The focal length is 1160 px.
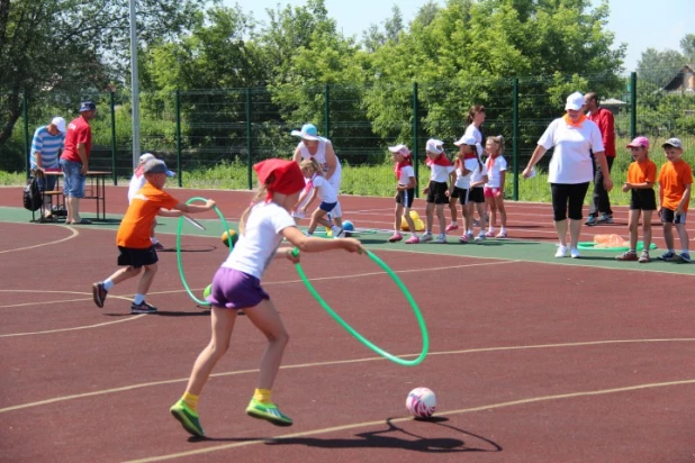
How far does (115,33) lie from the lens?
4466 cm

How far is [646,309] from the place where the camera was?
11.3m

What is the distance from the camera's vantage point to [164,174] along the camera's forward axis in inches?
449

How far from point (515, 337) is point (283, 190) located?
3645 millimetres

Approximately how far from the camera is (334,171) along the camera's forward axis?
56.6ft

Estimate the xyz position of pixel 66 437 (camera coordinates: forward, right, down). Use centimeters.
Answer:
(665, -161, 119)

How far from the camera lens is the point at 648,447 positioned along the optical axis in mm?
6309

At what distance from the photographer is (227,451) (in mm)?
6379

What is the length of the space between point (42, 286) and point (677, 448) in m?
8.94

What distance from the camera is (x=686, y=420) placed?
22.6 feet

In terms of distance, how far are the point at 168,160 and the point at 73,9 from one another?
37.8 ft

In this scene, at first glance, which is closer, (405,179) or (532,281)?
(532,281)

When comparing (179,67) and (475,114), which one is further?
(179,67)

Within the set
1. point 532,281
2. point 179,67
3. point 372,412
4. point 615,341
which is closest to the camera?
point 372,412

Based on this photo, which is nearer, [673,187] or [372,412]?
[372,412]

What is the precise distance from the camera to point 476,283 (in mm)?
13203

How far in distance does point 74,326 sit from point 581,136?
7538mm

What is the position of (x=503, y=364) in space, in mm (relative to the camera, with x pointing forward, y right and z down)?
(8648, 1163, 995)

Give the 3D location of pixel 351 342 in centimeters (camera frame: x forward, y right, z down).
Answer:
(967, 3, 92)

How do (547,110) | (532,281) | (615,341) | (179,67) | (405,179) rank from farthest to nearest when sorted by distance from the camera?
(179,67) > (547,110) > (405,179) > (532,281) > (615,341)

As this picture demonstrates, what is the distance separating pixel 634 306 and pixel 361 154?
19.6 metres

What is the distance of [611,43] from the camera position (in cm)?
4581

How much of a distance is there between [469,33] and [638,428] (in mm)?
36905
